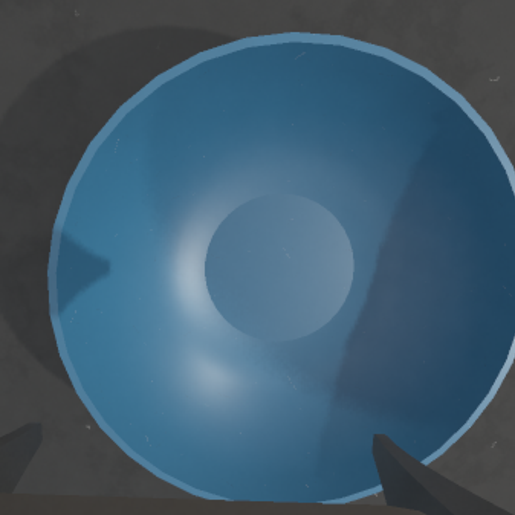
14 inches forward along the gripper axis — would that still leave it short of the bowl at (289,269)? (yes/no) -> No.
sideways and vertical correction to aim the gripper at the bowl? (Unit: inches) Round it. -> Right by 1 inch, then up by 1 inch.
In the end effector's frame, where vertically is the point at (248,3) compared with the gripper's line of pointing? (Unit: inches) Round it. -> Up by 5 inches.
